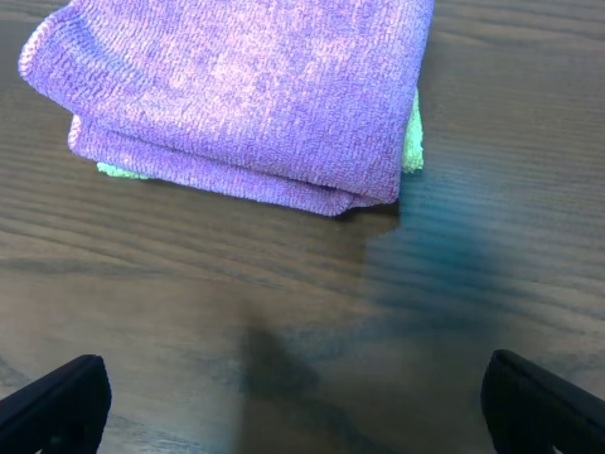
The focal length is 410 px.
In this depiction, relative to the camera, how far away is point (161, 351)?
0.182 metres

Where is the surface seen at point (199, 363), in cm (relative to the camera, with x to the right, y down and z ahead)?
(-4.5, 6.0, 17.9)

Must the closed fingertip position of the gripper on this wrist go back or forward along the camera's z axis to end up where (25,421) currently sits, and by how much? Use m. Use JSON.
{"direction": "back", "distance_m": 0.025}

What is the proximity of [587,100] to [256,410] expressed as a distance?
242 millimetres

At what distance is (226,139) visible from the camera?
0.154m

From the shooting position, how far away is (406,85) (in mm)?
155

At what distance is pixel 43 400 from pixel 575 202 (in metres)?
0.229

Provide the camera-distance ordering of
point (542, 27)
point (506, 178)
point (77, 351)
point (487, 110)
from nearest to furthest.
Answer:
point (77, 351) < point (506, 178) < point (487, 110) < point (542, 27)

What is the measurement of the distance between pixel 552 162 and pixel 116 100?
8.35 inches

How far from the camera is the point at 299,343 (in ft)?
0.591

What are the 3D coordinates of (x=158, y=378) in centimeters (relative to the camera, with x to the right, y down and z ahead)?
(-6.3, 6.7, 17.7)

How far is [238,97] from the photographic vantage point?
0.156 metres

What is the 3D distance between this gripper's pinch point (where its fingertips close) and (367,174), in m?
0.084

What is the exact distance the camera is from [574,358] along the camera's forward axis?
171 millimetres

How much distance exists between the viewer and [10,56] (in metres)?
0.288

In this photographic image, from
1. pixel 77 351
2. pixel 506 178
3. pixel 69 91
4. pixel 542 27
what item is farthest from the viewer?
pixel 542 27

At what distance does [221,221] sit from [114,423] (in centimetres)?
10.3

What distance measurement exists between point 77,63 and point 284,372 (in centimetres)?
14.8

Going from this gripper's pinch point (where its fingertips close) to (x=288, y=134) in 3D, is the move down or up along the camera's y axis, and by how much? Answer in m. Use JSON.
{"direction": "up", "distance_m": 0.068}

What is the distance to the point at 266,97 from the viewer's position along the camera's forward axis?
0.154 metres

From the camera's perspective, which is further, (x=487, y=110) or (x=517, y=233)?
(x=487, y=110)

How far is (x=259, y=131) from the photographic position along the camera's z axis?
0.499 feet

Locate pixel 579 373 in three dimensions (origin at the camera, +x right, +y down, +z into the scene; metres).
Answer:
(0.112, 0.059, 0.168)

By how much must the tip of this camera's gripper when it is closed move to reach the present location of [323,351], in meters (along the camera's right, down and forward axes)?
(0.013, 0.020, 0.083)

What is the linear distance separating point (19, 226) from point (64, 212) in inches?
1.02

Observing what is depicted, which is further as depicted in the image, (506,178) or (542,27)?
(542,27)
